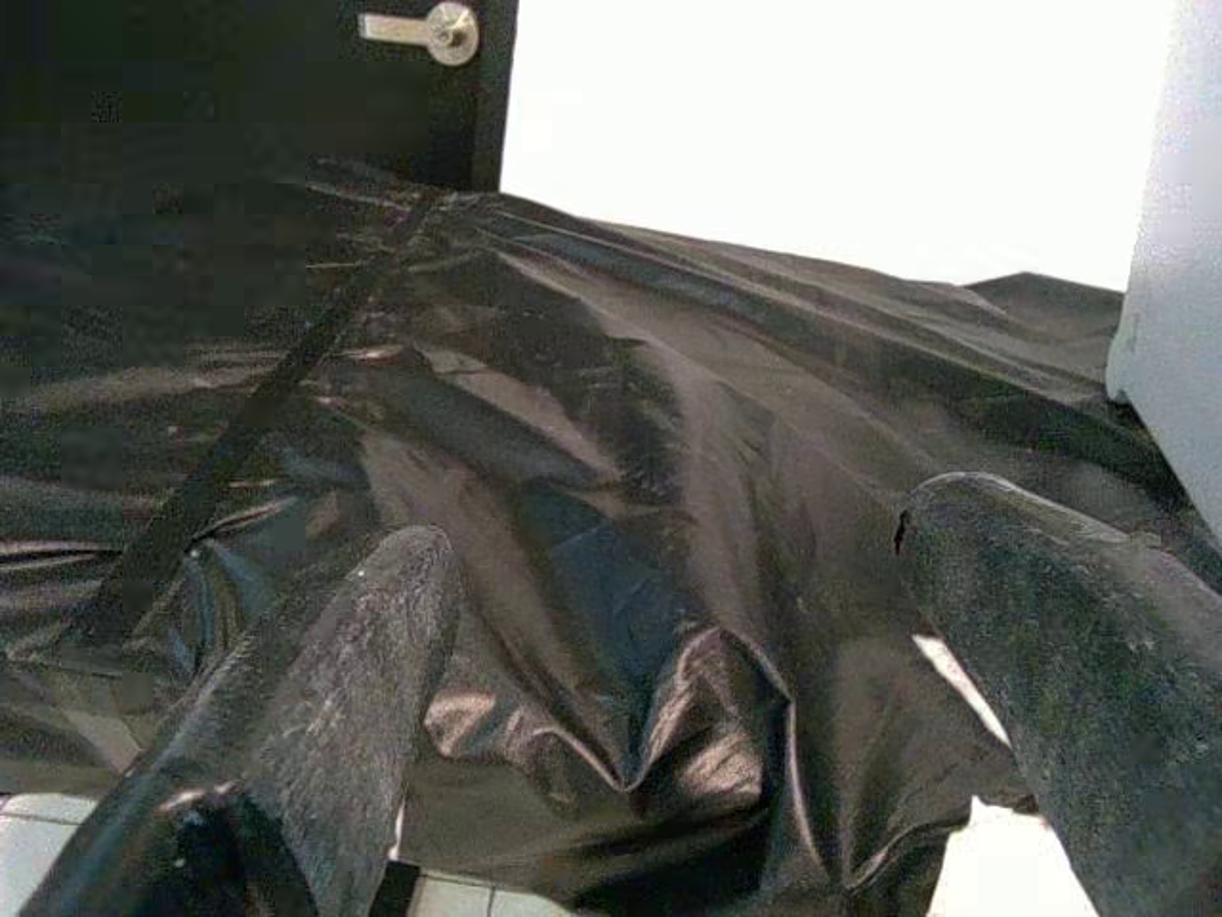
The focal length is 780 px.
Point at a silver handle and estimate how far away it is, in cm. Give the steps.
Pixel: (430, 29)
Edge pixels: (359, 33), (478, 33)
Size in pixels = 478 - 359 = 119 px
Real size ≈ 12.4 cm
Distance from the camera = focal length × real size / size in pixels = 780 × 12.4 / 119 = 81.3 cm
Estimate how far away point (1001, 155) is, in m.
0.797
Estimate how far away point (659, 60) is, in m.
0.770
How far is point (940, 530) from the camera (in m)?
0.097
